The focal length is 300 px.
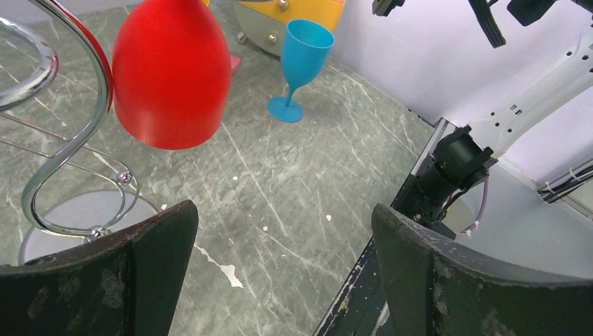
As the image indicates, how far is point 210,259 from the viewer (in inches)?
15.13

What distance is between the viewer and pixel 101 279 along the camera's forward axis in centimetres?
7.6

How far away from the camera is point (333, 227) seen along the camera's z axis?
1.550ft

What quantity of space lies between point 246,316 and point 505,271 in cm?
34.5

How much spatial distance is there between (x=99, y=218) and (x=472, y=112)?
2.609ft

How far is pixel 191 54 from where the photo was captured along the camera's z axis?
0.580 feet

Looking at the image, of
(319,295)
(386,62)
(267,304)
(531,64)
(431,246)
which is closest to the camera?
(431,246)

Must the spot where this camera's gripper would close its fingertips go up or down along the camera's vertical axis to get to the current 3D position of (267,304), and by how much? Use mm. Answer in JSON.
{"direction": "down", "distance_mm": 149}

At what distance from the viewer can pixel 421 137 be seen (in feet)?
2.304

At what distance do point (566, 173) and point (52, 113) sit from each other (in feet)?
3.292

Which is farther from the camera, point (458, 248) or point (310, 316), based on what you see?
point (310, 316)

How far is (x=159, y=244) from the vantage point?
0.107 m

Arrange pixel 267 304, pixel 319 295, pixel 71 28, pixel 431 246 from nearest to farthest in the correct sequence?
1. pixel 431 246
2. pixel 71 28
3. pixel 267 304
4. pixel 319 295

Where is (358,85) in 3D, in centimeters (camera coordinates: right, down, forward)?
(15.8, -21.3, 75.8)

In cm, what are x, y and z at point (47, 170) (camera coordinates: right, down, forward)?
(-18.9, 0.0, 22.8)

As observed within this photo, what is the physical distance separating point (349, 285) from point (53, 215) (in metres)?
0.375

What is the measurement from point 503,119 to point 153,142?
469mm

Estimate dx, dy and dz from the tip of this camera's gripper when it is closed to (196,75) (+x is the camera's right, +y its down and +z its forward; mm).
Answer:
(-55, -75, 34)

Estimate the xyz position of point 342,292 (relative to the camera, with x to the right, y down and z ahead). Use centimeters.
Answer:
(6.4, 16.8, 41.2)

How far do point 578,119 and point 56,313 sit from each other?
874mm

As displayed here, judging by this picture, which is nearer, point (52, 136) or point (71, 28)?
point (71, 28)

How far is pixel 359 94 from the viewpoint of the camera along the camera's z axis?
2.402 ft

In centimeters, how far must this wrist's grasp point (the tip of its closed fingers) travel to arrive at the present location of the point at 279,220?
30.6

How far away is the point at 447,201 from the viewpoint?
55.8 centimetres

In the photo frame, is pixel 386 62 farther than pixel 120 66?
Yes

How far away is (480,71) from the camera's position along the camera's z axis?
0.684 metres

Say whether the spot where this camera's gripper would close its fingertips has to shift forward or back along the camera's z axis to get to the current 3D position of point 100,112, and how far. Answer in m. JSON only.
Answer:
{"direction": "forward", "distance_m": 0.066}
